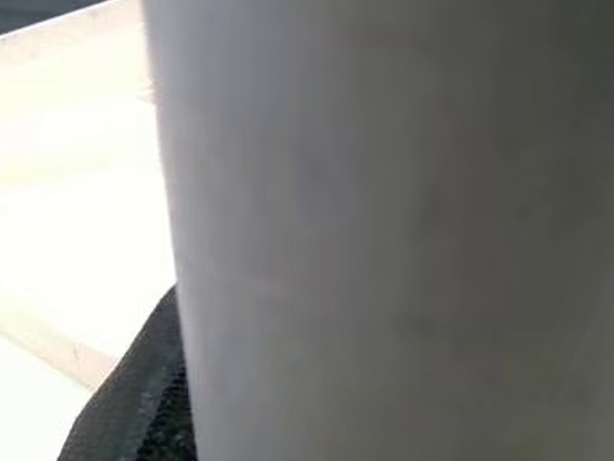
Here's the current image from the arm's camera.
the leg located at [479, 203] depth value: 4.1cm.
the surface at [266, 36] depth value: 4.0cm.
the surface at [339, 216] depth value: 4.4cm.
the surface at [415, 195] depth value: 4.2cm.
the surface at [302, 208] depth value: 4.4cm.
